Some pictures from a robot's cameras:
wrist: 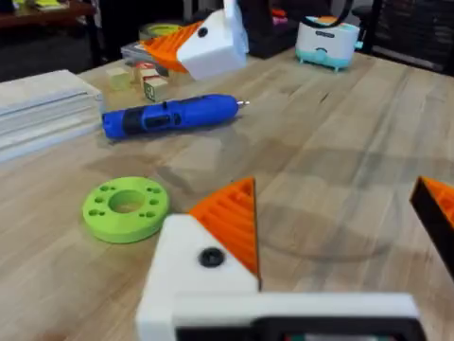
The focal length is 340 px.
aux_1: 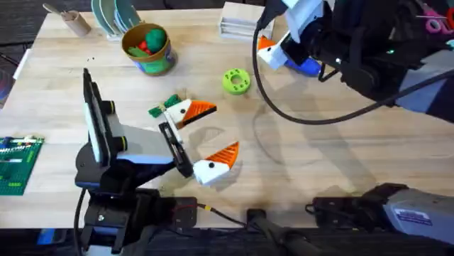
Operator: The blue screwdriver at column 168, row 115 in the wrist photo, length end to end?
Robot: 20.9 centimetres
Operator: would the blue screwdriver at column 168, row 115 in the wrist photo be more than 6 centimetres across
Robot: no
